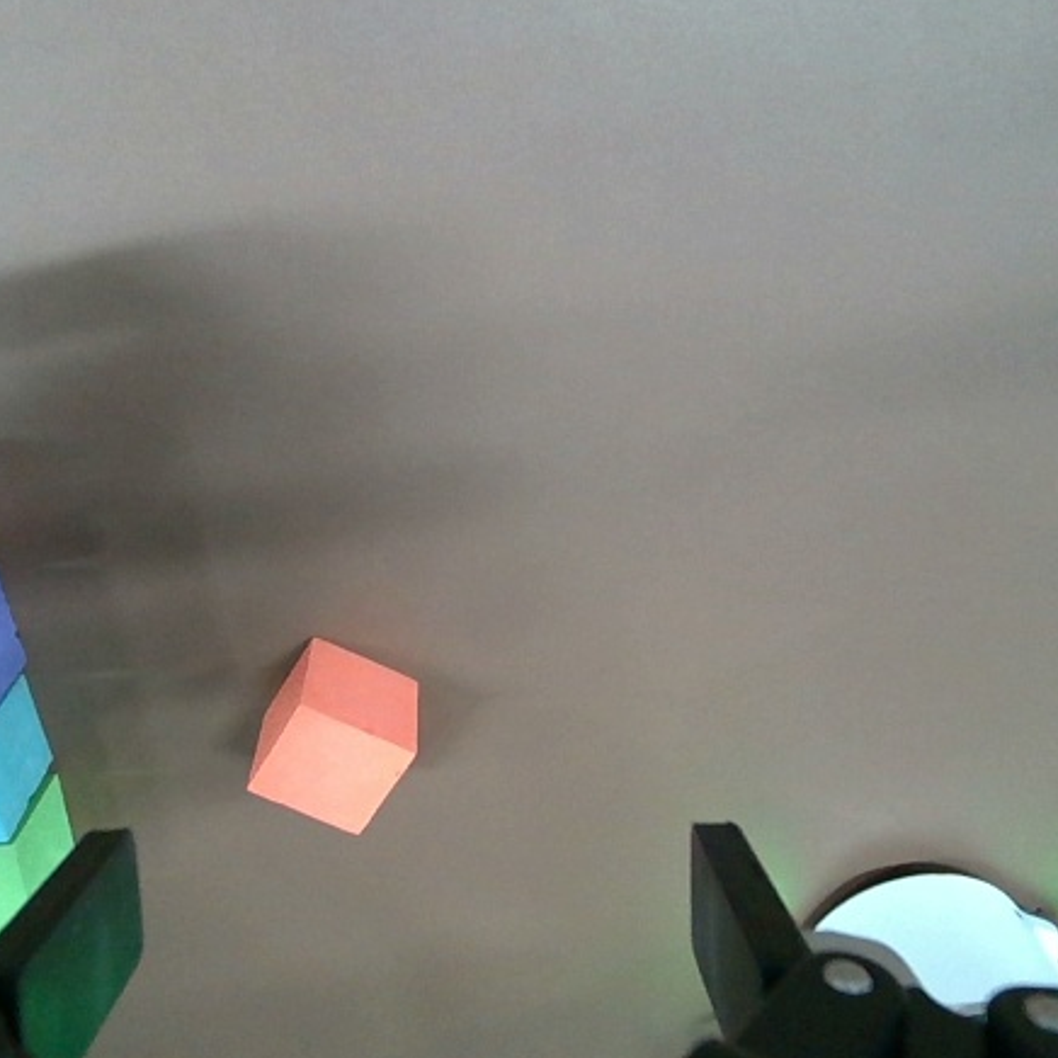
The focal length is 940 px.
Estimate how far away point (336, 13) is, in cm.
36.4
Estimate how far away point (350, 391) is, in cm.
43.0
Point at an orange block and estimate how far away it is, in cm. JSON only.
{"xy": [338, 734], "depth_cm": 43.9}
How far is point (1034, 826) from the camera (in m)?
0.561
